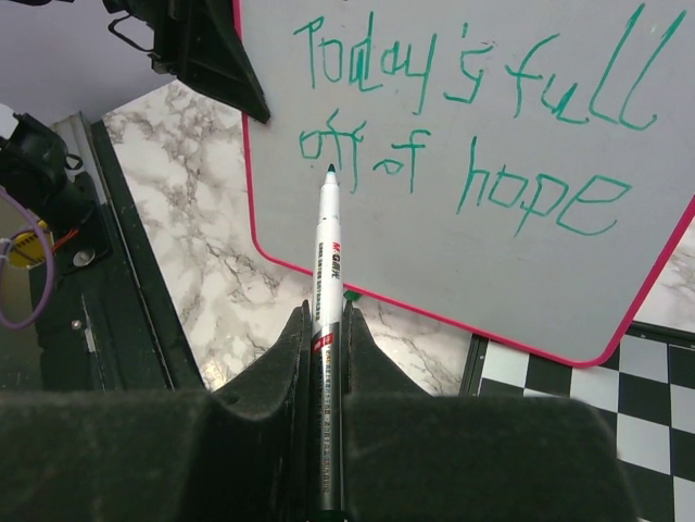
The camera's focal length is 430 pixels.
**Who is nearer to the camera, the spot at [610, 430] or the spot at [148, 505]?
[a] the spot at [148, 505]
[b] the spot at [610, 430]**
a

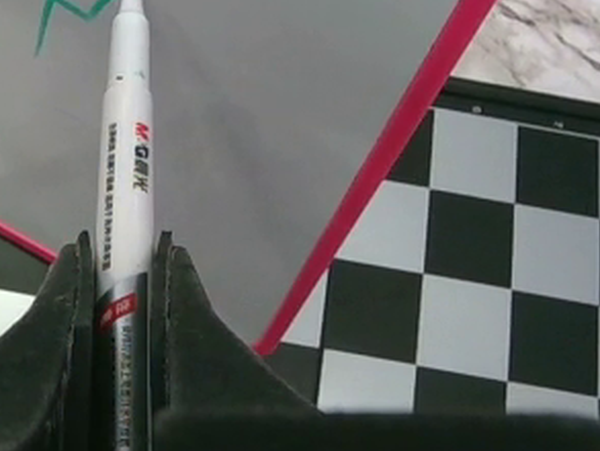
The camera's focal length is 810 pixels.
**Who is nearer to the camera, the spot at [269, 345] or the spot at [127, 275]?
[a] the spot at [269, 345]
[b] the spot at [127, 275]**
b

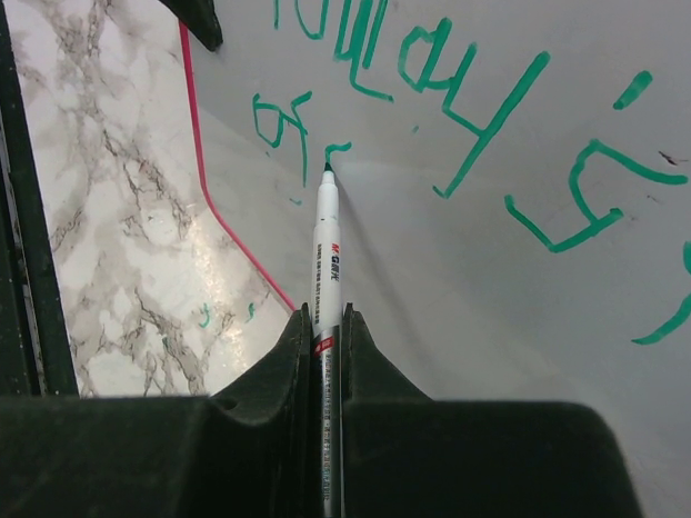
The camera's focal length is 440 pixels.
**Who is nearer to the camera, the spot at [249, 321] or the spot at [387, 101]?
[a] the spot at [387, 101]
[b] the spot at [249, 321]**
a

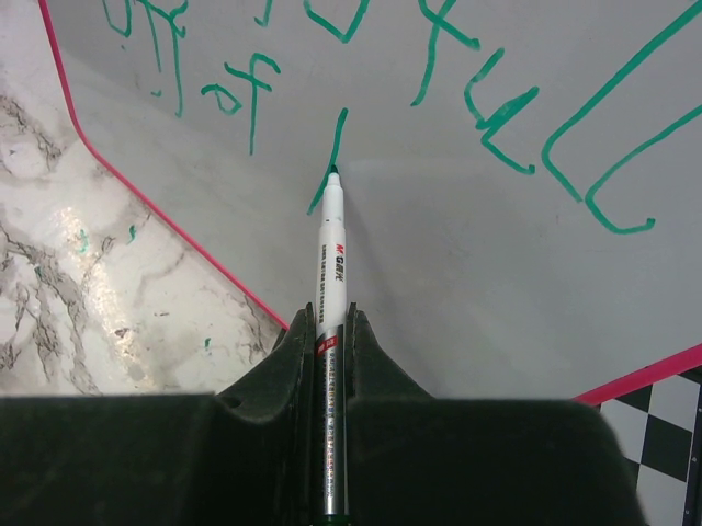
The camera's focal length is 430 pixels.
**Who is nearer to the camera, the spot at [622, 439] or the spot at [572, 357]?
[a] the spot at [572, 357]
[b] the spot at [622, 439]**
a

